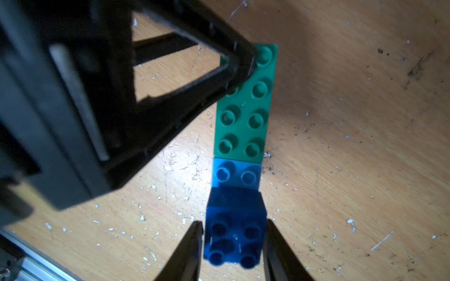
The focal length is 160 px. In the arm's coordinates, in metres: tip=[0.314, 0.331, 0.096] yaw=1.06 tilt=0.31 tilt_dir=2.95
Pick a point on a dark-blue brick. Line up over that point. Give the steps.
Dark-blue brick: at (234, 233)
Going straight down, the gripper lands at: (227, 229)
Gap right in the picture ≈ 0.005 m
Gap up in the picture ≈ 0.005 m (as if seen from straight overhead; perspective puts the point's pixel below the landing spot)
Picture right, in the arm's axes = (cos(yaw), sin(yaw)) = (cos(1.06), sin(1.06)) = (0.489, 0.872)
Picture up, in the arm's axes = (-sin(yaw), cos(yaw)) = (-0.872, 0.489)
Move = gap right · picture right + gap up · picture up = 0.005 · (0.489, 0.872) + 0.005 · (-0.872, 0.489) = (-0.002, 0.007) m
Target = tip + move = (0.314, 0.331) + (-0.002, 0.007) = (0.312, 0.338) m
Length of the move = √((-0.002)² + 0.007²) = 0.007 m
Already lined up (within 0.02 m)? 0.007 < 0.02, so yes
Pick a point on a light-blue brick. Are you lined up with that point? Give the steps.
Light-blue brick: at (236, 173)
Going straight down, the gripper lands at: (227, 229)
Gap right in the picture ≈ 0.005 m
Gap up in the picture ≈ 0.030 m
Picture right, in the arm's axes = (cos(yaw), sin(yaw)) = (cos(1.06), sin(1.06)) = (0.489, 0.872)
Picture up, in the arm's axes = (-sin(yaw), cos(yaw)) = (-0.872, 0.489)
Move = gap right · picture right + gap up · picture up = 0.005 · (0.489, 0.872) + 0.030 · (-0.872, 0.489) = (-0.024, 0.019) m
Target = tip + move = (0.314, 0.331) + (-0.024, 0.019) = (0.290, 0.350) m
Length of the move = √((-0.024)² + 0.019²) = 0.031 m
Lined up (within 0.02 m)? 0.031 ≥ 0.02, so no
